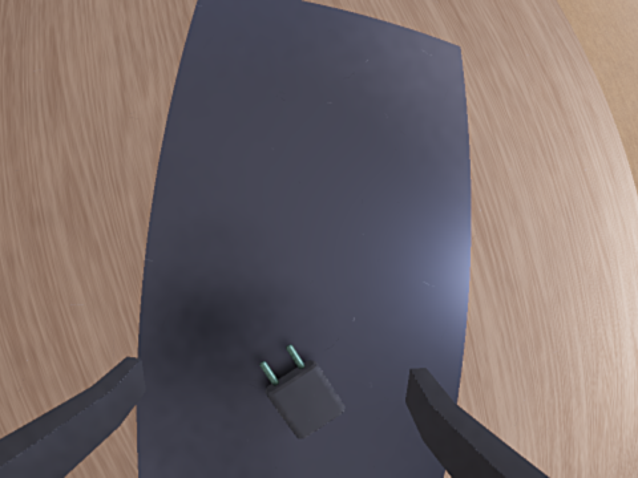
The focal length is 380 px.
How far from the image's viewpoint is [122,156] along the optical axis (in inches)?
8.48

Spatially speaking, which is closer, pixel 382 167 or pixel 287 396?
pixel 287 396

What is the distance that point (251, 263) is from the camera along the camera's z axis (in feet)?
0.757

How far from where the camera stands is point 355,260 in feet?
0.817

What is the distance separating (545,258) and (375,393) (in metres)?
0.195

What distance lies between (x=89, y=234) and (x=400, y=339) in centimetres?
21.7

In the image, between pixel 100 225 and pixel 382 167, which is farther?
pixel 382 167

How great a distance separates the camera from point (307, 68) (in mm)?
255

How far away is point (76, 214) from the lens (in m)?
0.204

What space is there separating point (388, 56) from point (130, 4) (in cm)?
20.7

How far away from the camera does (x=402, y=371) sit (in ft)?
0.821

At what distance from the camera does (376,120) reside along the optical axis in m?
0.265

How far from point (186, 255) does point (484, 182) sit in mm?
232

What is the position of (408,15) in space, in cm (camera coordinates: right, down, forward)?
(8.1, -19.7, 28.8)

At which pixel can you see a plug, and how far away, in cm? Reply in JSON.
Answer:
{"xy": [303, 396], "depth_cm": 21.4}

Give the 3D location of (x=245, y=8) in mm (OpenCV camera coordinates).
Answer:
(-54, -176, 248)

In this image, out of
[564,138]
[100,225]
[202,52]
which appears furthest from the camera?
[564,138]

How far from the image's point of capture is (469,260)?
274 millimetres
